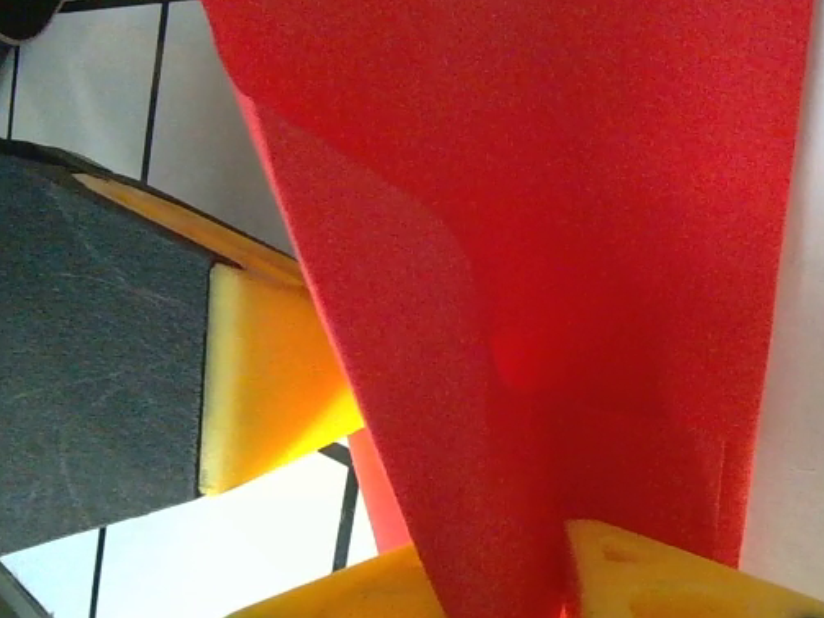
[request] Before grasping the paper near (544, 163), what lateral and vertical alignment move is needed? Report lengths in centimetres. Return JSON. Count right and down as positive.
[reply] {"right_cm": 0.3, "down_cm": -4.9}
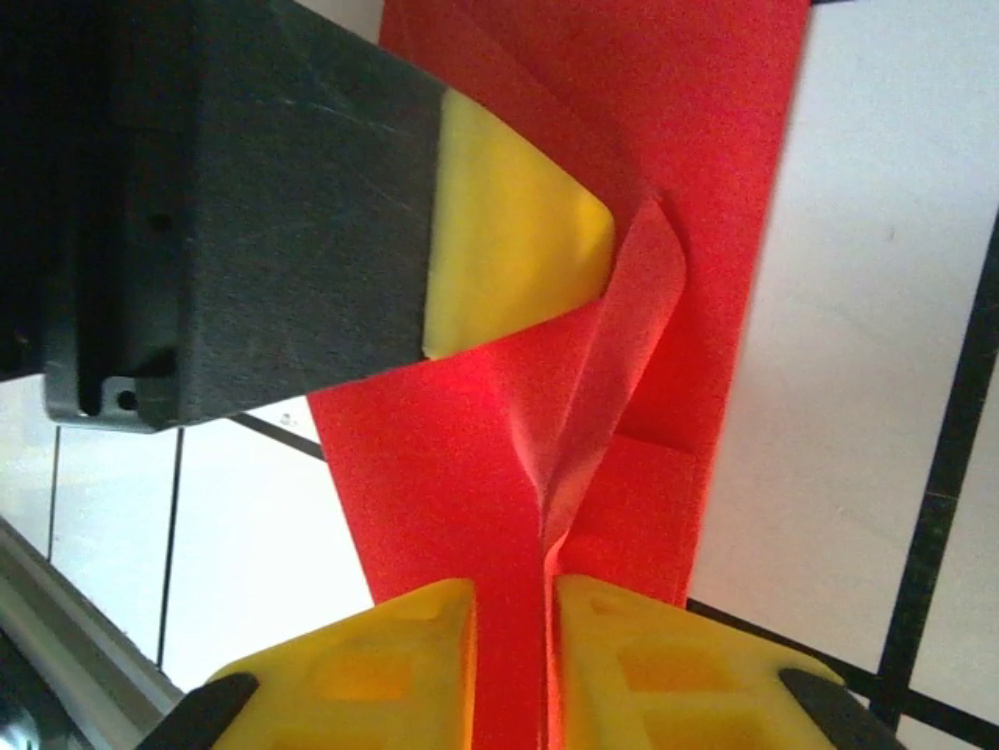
[request] Before grasping the paper near (703, 141), what lateral and vertical alignment move is needed? Report lengths in centimetres. Return JSON. Use signs: + is right and down.
[reply] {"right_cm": 3.2, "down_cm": -6.2}
